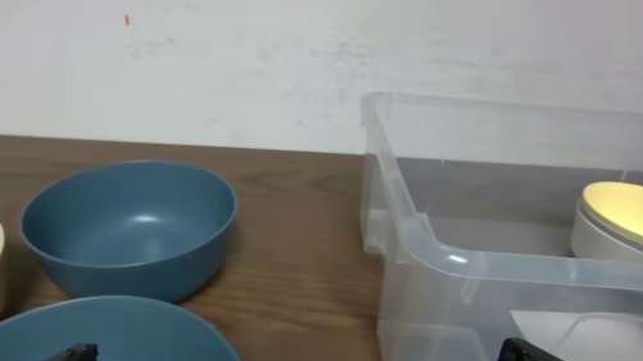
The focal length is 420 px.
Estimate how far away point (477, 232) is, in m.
0.446
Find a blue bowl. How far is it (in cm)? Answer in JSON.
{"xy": [126, 223], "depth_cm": 40.6}
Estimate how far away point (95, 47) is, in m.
0.542
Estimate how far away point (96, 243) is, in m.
0.383
